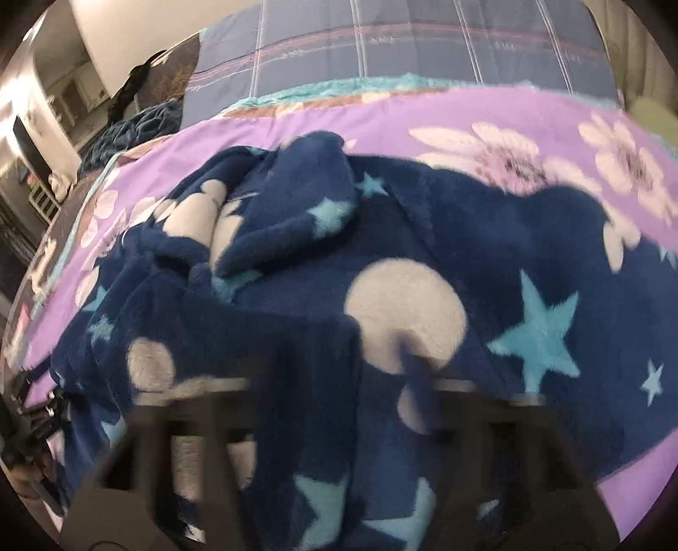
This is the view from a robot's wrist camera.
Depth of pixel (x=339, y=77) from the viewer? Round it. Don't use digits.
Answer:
twenty-one inches
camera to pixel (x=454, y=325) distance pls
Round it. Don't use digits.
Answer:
four inches
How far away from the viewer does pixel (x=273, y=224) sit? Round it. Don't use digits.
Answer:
six inches
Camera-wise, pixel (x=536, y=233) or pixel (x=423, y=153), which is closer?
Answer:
pixel (x=536, y=233)
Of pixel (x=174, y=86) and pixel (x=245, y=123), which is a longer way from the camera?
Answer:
pixel (x=174, y=86)
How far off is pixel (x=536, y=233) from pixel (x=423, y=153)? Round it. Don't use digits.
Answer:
five inches
